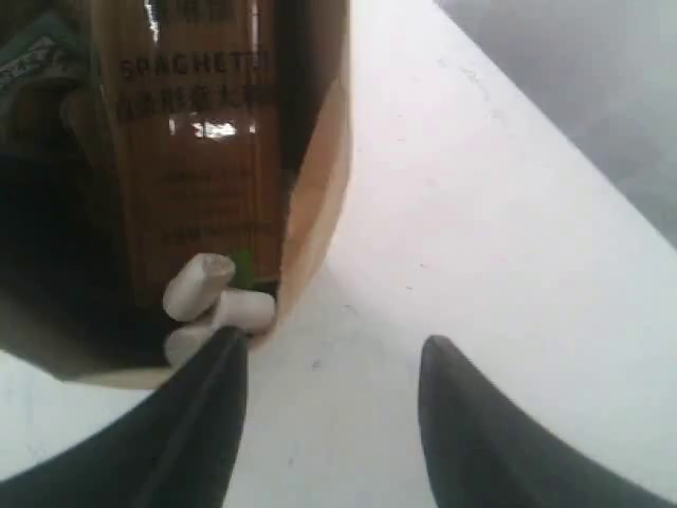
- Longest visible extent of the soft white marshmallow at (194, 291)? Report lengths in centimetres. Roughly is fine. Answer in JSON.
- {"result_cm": 4}
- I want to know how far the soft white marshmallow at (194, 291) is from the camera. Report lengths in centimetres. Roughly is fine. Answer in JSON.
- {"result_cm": 25}
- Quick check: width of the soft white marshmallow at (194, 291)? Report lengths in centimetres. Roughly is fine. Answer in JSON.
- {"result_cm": 2}
